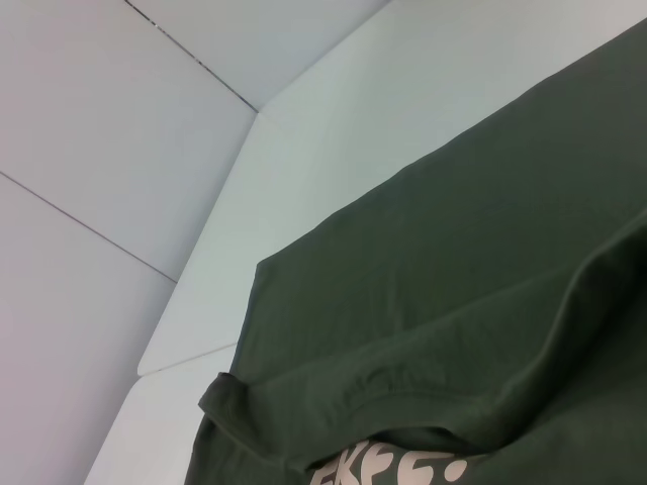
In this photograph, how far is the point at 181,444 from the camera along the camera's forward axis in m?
0.648

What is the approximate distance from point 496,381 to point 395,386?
8.8 cm

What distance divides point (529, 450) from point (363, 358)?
17.8 cm

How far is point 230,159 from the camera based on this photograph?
1139mm

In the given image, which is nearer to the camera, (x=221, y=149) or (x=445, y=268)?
(x=445, y=268)

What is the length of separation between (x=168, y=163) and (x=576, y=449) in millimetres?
884

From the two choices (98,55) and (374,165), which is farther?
(98,55)

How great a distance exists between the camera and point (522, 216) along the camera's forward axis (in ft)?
1.458

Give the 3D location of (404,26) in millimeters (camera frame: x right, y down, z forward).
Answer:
(106, -307, 867)

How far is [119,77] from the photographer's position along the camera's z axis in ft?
3.388

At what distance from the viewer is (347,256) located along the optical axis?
0.609 metres

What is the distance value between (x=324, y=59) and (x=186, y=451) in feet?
2.298

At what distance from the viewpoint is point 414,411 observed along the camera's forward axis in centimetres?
41.1

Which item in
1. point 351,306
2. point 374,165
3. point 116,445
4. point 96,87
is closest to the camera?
point 351,306

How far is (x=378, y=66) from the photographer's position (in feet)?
2.809

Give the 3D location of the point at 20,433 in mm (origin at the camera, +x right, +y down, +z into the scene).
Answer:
(-416, 255, 832)

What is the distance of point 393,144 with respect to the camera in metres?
0.675

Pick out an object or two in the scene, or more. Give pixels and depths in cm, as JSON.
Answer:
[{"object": "letters", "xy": [375, 466], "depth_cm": 39.8}]
